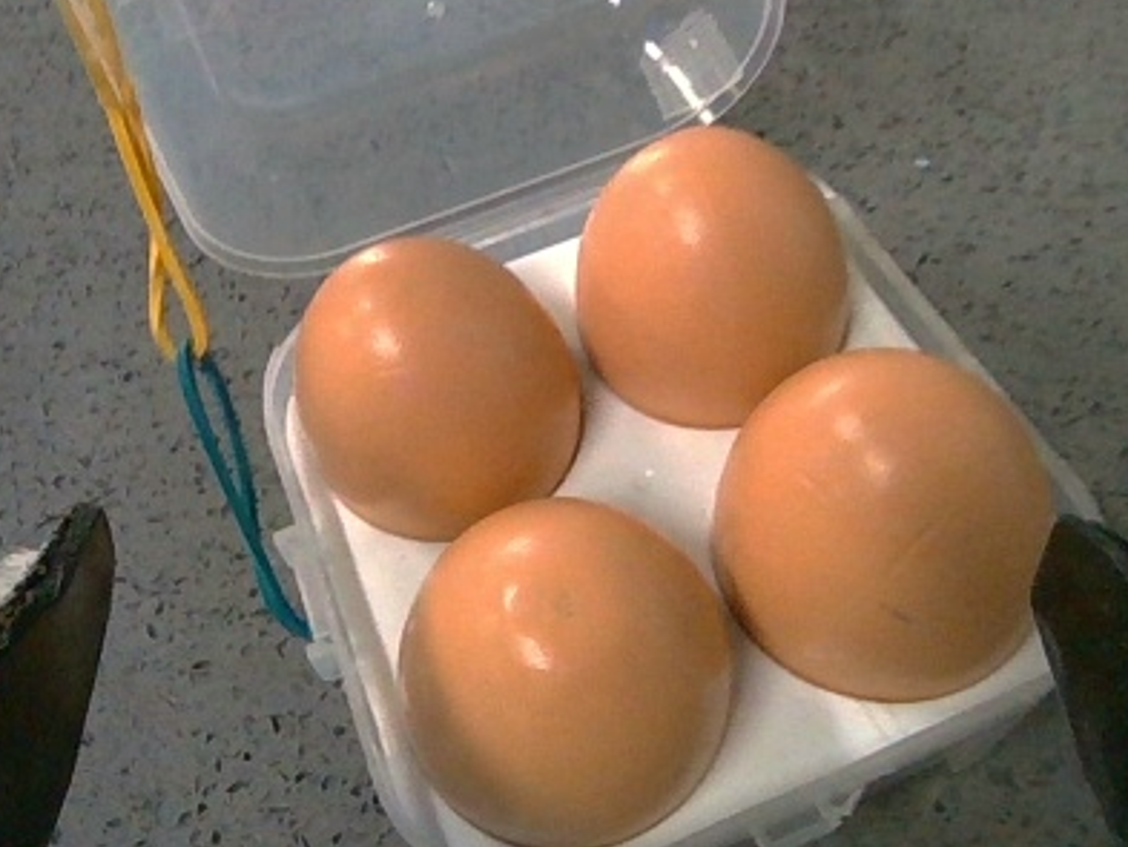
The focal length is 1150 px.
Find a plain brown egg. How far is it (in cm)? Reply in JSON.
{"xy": [564, 667], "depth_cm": 13.1}
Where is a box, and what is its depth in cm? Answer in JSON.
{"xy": [894, 753], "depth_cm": 14.1}
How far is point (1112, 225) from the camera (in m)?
0.228
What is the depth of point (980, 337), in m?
0.216
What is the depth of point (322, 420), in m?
0.165
